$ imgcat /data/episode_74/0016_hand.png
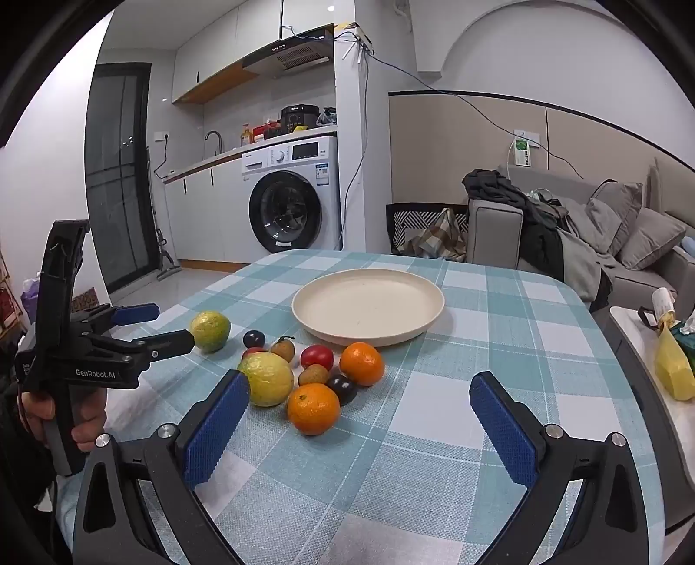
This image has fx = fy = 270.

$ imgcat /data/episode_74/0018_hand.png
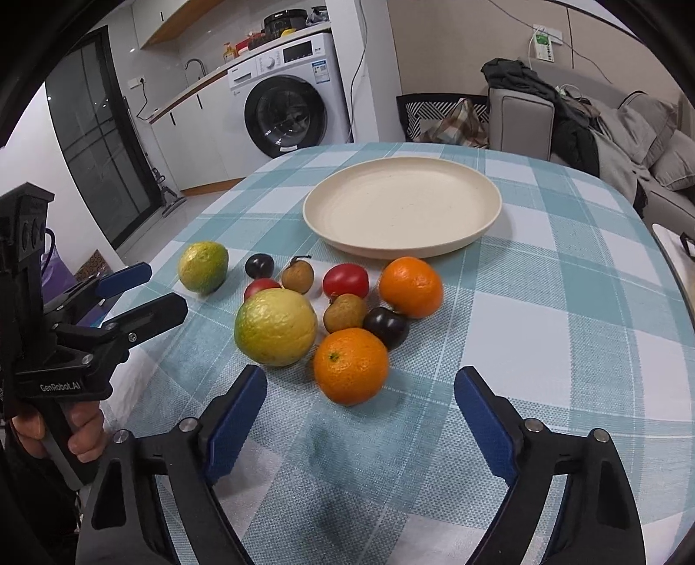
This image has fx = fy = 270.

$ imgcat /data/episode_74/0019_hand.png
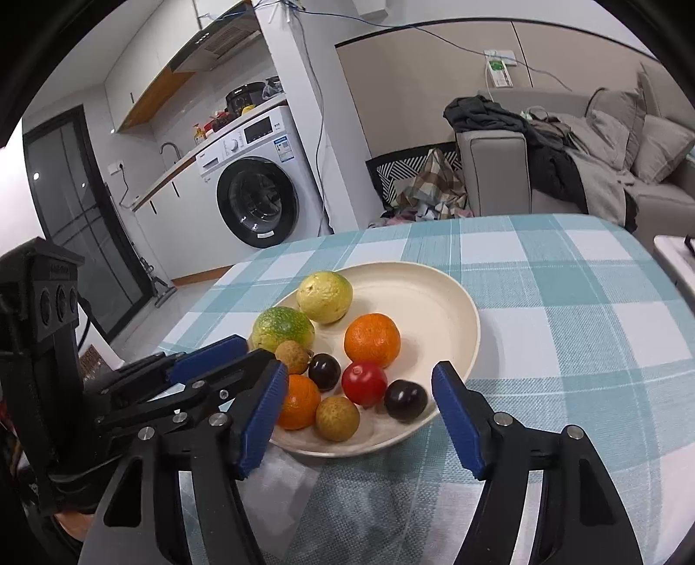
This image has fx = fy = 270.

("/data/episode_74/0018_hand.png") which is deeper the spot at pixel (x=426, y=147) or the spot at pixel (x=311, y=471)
The spot at pixel (x=426, y=147).
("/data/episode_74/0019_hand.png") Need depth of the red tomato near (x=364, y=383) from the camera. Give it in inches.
Its depth is about 6.0 in.
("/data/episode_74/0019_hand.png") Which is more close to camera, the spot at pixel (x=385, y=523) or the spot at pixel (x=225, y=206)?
The spot at pixel (x=385, y=523) is the nearer one.
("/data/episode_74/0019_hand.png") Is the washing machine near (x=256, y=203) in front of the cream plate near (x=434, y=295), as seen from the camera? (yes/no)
no
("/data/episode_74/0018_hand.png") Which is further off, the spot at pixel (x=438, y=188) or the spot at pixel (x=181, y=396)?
The spot at pixel (x=438, y=188) lies farther out.
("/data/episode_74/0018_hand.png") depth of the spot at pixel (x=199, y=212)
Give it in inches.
Looks like 61.4 in.
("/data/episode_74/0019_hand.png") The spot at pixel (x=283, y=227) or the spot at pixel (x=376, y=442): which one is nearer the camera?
The closer one is the spot at pixel (x=376, y=442).
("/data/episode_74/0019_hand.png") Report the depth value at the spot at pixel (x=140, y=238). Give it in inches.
Roughly 64.7 in from the viewpoint.
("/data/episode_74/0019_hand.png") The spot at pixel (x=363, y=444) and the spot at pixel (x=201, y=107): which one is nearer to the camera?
The spot at pixel (x=363, y=444).
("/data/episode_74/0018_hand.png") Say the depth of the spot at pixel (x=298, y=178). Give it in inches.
Approximately 14.9 in.
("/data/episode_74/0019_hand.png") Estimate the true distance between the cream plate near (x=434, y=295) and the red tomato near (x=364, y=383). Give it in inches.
~4.3 in
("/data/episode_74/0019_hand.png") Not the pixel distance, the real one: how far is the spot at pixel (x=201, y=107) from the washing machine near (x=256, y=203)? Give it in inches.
They're about 43.7 in apart.
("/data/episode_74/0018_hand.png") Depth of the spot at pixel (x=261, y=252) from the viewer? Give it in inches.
It's roughly 10.2 in from the lens.
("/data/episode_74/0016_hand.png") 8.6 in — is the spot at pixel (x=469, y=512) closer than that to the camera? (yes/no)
yes
